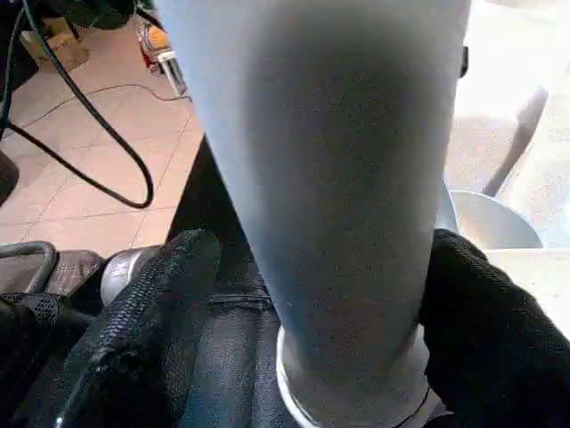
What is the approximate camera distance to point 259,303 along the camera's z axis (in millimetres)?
263

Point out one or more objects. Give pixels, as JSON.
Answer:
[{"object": "loose cable", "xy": [69, 166]}]
